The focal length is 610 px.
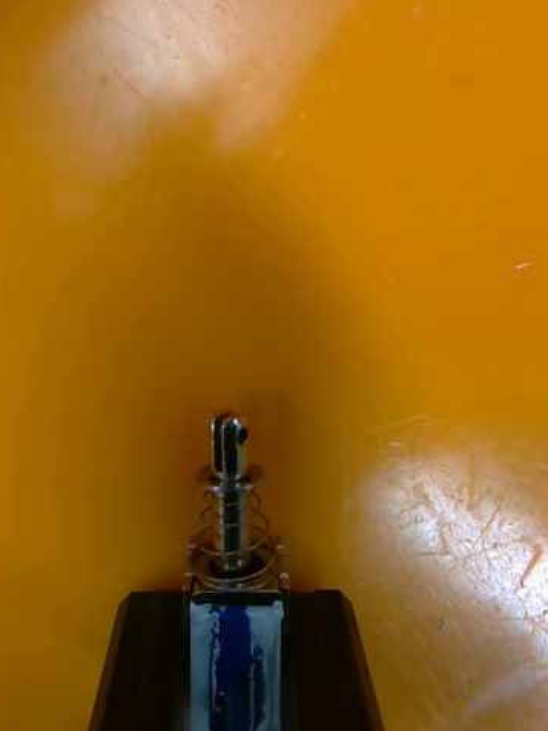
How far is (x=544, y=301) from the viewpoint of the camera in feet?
0.319

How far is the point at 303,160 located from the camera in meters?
0.087

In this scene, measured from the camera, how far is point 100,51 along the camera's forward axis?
0.079 meters

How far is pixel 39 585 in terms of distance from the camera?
0.336ft

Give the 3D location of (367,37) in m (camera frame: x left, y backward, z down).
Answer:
(-0.013, -0.083, -0.046)

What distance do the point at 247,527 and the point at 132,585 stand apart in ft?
0.084

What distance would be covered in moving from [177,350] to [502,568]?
0.069 m

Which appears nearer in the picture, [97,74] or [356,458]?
[97,74]

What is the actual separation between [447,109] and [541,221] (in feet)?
0.075

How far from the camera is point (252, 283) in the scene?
9.1 centimetres

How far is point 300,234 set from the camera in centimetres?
9.0

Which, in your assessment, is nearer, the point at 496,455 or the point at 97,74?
the point at 97,74

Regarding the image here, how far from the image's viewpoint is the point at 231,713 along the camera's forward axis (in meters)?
0.092

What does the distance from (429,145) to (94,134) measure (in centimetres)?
4.9

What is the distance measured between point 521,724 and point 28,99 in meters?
0.140

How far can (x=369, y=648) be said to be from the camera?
0.371 ft

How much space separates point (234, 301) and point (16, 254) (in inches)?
1.30

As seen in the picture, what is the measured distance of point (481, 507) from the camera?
0.107m

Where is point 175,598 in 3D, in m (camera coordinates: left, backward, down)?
(0.016, -0.098, 0.037)

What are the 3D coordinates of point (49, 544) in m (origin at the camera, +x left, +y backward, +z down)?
(0.037, -0.100, 0.030)
